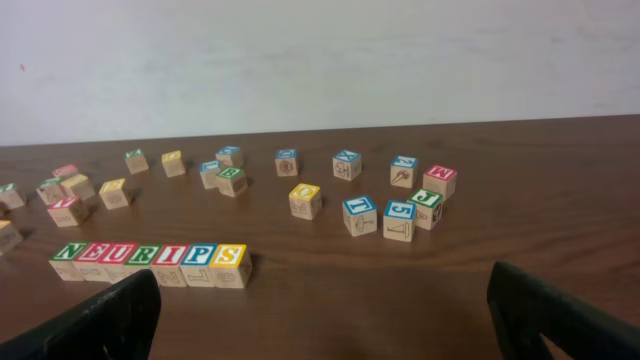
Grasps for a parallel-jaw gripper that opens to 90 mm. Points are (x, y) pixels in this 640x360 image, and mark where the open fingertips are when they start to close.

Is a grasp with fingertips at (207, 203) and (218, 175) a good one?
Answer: No

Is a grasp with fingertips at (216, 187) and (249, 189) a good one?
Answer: Yes

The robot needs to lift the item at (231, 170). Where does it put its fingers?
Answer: [[207, 192], [259, 182]]

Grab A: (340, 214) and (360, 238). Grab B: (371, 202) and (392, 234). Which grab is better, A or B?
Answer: A

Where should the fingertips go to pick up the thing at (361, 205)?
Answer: [[337, 227], [382, 216]]

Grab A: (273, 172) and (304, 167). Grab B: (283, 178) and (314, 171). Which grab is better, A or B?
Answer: A

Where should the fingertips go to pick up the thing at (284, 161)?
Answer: [[272, 169], [306, 166]]

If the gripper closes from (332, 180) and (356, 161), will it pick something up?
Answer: Yes

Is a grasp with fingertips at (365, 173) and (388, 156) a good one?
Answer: No

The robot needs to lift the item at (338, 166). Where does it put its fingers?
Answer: [[326, 168], [370, 173]]

